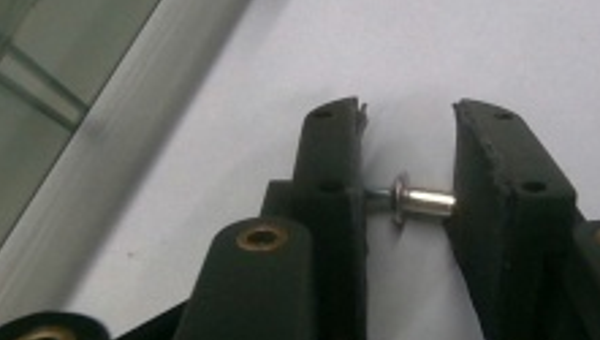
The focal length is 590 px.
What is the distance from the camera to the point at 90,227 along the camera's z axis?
0.363 ft

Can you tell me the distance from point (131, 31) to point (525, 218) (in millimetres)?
81

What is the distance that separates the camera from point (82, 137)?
115 millimetres

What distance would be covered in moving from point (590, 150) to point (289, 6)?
0.213 ft

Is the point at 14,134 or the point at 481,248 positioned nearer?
the point at 481,248

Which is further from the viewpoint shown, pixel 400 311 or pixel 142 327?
pixel 400 311

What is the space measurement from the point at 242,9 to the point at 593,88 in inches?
2.78

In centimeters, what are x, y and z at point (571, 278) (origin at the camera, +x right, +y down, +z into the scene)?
(3.5, 1.4, 7.1)

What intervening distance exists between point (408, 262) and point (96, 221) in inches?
2.23

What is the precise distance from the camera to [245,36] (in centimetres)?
11.8

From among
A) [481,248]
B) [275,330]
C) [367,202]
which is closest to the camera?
[275,330]

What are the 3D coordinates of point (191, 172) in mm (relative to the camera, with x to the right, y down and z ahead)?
(-20, 1, 112)

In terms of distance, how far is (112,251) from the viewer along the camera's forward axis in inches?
4.30

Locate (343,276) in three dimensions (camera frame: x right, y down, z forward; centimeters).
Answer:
(0.6, 1.5, 8.2)

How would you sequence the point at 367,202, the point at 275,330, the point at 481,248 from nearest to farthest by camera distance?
the point at 275,330, the point at 481,248, the point at 367,202

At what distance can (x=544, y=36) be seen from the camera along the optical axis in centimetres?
11.4

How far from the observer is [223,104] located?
11.5 centimetres

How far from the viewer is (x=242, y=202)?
0.110m

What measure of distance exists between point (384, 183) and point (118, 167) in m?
0.049

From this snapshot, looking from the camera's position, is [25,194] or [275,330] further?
[25,194]

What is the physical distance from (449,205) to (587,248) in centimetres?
3.4

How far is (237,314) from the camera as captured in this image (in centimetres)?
6.4

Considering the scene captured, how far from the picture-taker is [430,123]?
0.366ft
